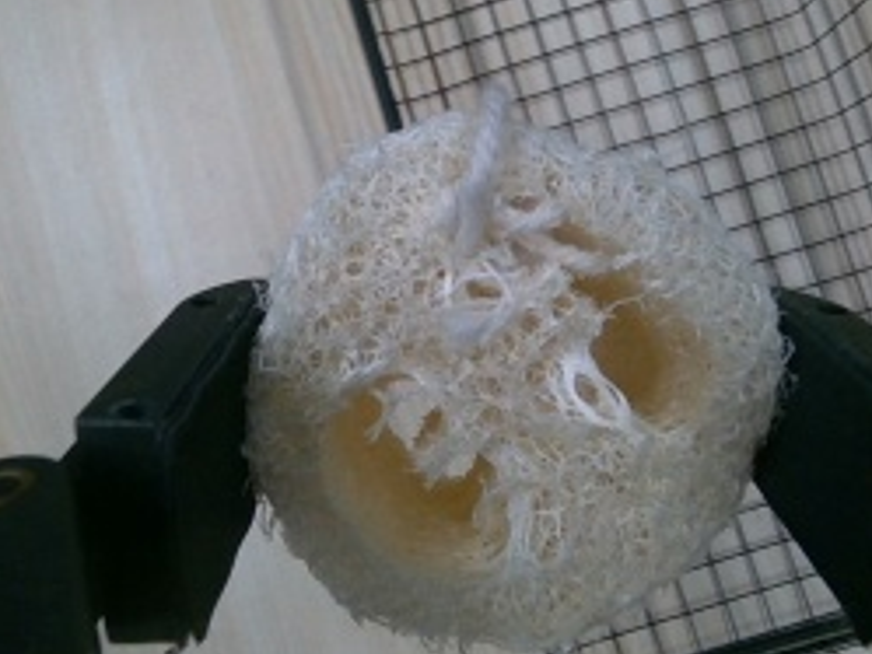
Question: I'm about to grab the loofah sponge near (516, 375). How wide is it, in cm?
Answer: 5.4

